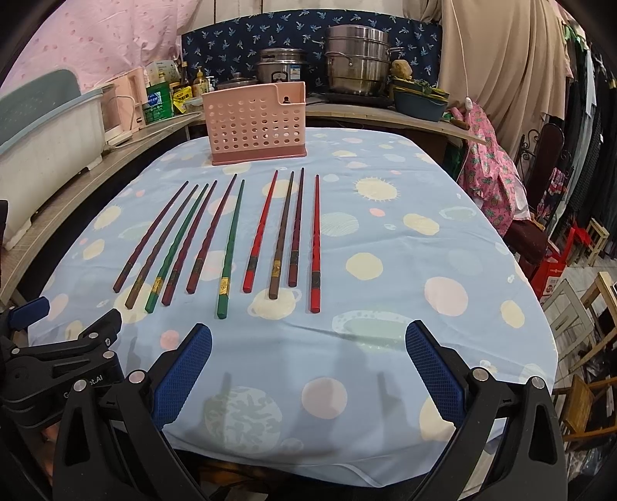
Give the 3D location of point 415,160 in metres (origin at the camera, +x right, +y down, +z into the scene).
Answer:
(0.219, -0.205, 0.433)

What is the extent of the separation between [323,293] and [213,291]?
9.9 cm

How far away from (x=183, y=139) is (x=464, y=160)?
1102mm

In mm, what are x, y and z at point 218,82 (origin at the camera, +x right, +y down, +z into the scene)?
(-540, -1039, 1041)

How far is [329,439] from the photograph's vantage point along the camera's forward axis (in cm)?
11.8

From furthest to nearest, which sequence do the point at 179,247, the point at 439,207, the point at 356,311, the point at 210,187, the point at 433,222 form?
the point at 210,187 → the point at 439,207 → the point at 433,222 → the point at 179,247 → the point at 356,311

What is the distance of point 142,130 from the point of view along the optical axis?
59.0 cm

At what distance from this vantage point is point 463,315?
17.8cm

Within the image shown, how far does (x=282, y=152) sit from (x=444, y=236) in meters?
0.319

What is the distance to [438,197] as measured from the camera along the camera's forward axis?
323mm

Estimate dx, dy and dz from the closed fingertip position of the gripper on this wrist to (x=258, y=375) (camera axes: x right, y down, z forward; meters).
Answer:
(-0.036, 0.044, 0.020)

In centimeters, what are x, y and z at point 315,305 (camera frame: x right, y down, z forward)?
(0.4, 3.7, 18.9)

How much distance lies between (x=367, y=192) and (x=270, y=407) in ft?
0.951

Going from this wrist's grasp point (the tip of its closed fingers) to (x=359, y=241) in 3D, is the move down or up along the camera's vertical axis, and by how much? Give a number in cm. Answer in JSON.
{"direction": "up", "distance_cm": 5.6}

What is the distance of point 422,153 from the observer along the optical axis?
1.560 ft

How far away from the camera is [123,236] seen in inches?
10.41

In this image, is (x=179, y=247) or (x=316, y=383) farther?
(x=179, y=247)

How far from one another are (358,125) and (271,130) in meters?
0.493

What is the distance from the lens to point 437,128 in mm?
666

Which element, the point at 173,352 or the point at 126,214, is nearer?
the point at 173,352

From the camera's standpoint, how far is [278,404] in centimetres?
13.5

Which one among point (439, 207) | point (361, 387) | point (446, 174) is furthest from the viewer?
point (446, 174)

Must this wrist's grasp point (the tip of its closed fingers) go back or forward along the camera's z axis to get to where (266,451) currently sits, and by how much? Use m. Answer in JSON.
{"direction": "back", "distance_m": 0.018}

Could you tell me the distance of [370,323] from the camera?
17.9cm

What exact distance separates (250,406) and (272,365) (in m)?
0.034

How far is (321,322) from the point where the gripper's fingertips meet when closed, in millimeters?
54

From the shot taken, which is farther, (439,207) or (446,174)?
(446,174)
